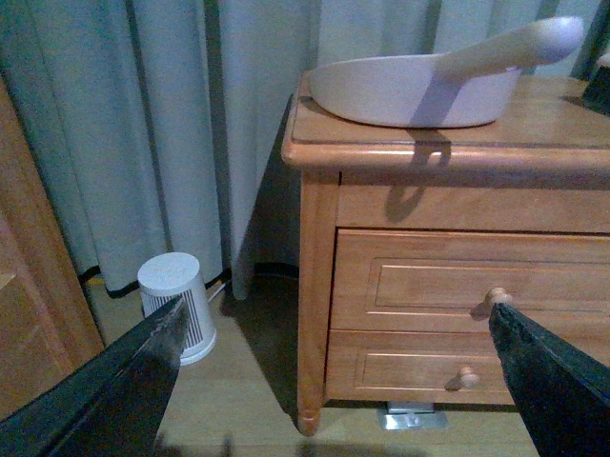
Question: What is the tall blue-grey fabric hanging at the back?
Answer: It is a curtain.

Question: Between the point at x=527, y=359 and the point at x=358, y=438, which is further from where the shot was taken?
Answer: point at x=358, y=438

Question: What's the depth to the point at x=438, y=34? I need it in centimetres.
Answer: 60.7

Question: Camera distance of the point at x=418, y=87? I need it in centimetres.
Answer: 33.3

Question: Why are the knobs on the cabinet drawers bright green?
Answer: They aren't green; the knobs are a brownish wood colour like the cabinet.

Question: The point at x=194, y=134 — depth? I need it in centimetres.
Answer: 70.9

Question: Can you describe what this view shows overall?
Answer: A wooden cabinet with drawers stands in front of a blue-grey curtain, with a large pale object resting on top of it. A white ribbed cylinder sits on the floor to its left, and a small silvery item lies on the floor by the cabinet's base. Dark gripper parts show in the lower corners.

